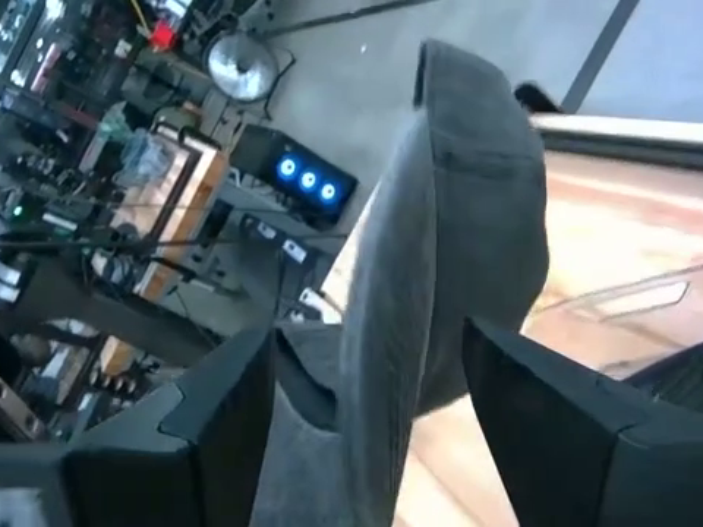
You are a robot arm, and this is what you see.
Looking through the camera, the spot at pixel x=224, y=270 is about 7.6ft away.
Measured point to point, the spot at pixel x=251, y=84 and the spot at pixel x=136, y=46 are 3.3ft apart.
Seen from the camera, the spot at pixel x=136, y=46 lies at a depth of 11.4ft.
